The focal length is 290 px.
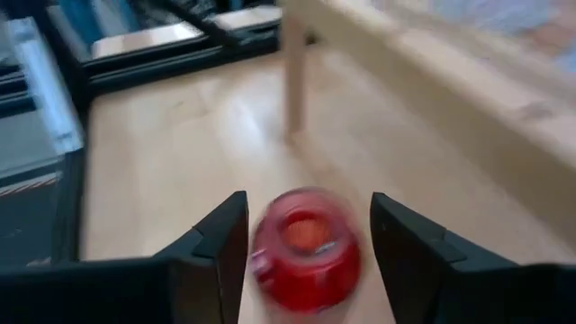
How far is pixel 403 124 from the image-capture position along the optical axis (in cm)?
34.0

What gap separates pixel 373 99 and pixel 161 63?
31.0 cm

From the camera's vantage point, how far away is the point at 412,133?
1.080ft

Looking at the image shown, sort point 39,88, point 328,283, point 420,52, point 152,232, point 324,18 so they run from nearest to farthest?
point 328,283
point 420,52
point 324,18
point 152,232
point 39,88

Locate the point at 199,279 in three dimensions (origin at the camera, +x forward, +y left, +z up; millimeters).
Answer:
(41, 12, -17)

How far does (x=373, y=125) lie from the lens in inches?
13.44

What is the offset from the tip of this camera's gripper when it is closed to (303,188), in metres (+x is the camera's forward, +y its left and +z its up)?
(0.176, -0.006, -0.009)

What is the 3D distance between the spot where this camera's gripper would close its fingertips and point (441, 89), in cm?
6.9

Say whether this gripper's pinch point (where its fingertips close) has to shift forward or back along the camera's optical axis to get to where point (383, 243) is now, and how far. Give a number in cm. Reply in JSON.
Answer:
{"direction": "back", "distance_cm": 2.1}

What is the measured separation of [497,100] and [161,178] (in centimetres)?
29.0

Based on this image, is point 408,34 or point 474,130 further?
point 408,34

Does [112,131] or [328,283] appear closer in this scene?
[328,283]

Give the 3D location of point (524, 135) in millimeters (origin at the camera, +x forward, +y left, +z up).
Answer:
(92, -76, 8)

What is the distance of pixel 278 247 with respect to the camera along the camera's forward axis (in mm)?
105

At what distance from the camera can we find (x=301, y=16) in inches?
8.00

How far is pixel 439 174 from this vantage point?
289 mm

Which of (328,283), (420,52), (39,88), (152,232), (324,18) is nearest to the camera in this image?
(328,283)

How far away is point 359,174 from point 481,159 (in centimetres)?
18.7

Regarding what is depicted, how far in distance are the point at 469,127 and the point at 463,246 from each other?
0.059 m

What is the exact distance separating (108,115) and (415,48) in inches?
15.17

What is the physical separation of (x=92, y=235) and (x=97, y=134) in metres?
0.147

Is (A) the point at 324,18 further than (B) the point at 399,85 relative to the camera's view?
Yes

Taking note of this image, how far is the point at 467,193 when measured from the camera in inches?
10.69

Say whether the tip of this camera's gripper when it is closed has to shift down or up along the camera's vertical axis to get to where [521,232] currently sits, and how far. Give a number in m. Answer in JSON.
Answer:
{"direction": "down", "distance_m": 0.043}

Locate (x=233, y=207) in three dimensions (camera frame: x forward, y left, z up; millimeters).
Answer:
(85, 15, -14)

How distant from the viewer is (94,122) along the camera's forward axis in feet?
1.217

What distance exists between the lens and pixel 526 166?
0.094 m
